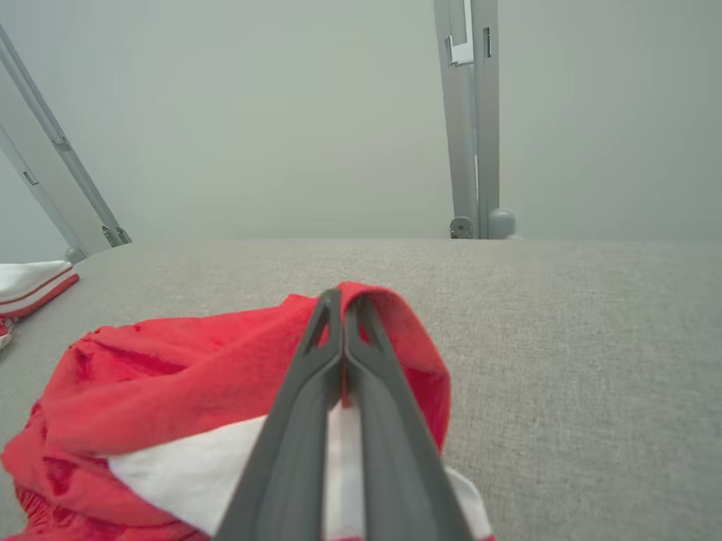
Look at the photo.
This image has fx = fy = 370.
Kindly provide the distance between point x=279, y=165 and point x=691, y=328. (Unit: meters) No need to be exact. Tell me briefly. The estimated distance from point x=691, y=328 to point x=279, y=165 is 0.61 meters.
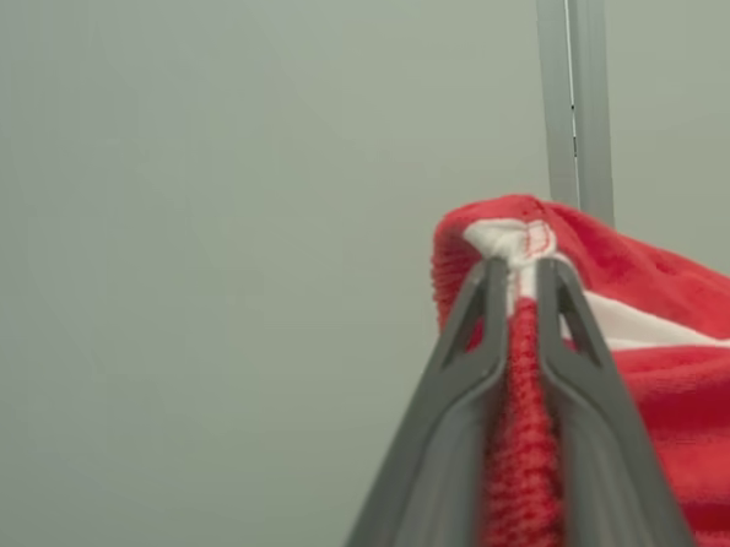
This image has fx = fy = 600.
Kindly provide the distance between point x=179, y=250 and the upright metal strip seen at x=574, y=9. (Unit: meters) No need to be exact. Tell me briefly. The estimated distance from the upright metal strip seen at x=574, y=9 to point x=179, y=250 is 0.40 meters.
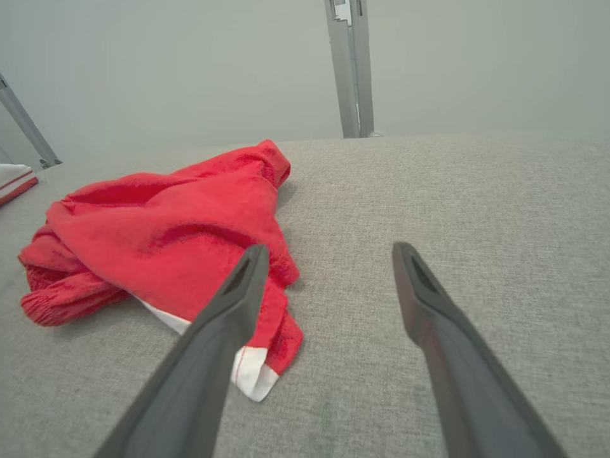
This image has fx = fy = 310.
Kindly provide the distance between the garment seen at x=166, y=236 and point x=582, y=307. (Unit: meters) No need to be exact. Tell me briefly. The estimated distance from point x=582, y=307 to the garment seen at x=166, y=236 is 0.24 meters.
